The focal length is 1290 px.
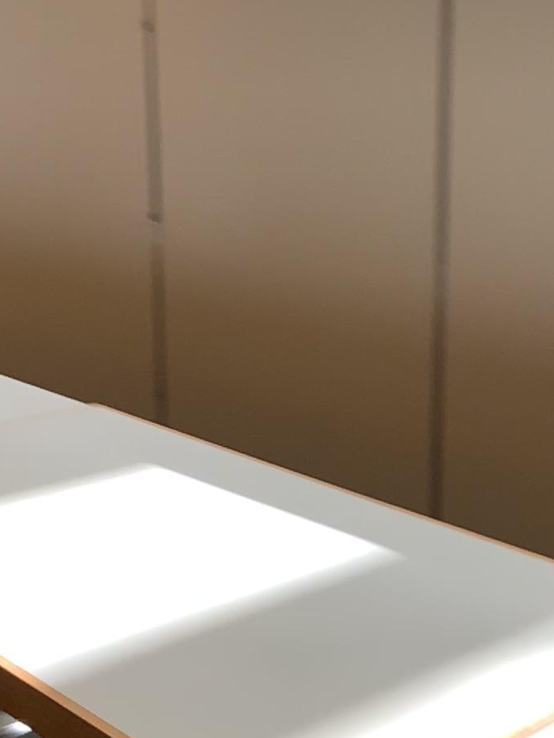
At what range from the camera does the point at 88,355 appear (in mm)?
4697

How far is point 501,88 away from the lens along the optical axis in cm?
315

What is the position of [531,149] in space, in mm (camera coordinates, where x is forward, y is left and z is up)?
(3108, -621, 537)

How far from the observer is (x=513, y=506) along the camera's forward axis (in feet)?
10.9

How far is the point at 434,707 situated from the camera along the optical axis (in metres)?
1.67

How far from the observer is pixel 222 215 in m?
4.02

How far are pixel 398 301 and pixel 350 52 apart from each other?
2.27ft

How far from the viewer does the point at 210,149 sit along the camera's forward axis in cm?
401

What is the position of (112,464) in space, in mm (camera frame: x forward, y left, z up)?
(2687, 334, -196)

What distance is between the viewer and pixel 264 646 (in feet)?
6.09

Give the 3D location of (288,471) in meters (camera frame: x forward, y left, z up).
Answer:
(3.87, -0.04, -0.30)

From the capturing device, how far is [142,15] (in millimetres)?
4166

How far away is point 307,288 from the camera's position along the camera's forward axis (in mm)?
3791
